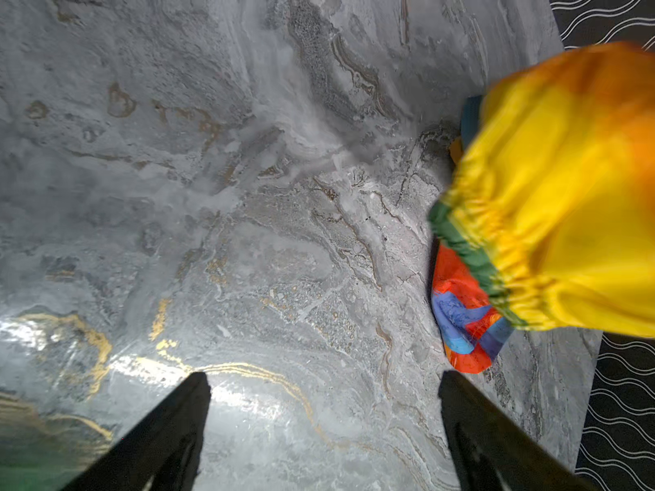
Query: What's the range from the camera to the spot at [329, 292], in inches?
Result: about 9.0 inches
Query: Which has the lower depth value, the spot at [352, 343] or the spot at [411, 351]?
Result: the spot at [352, 343]
Query: what is distance of the spot at [506, 389] to the camera
I need it in inches.
Result: about 16.2 inches
Query: Depth of the spot at [144, 214] from the viewer, in inches?
Result: about 6.1 inches
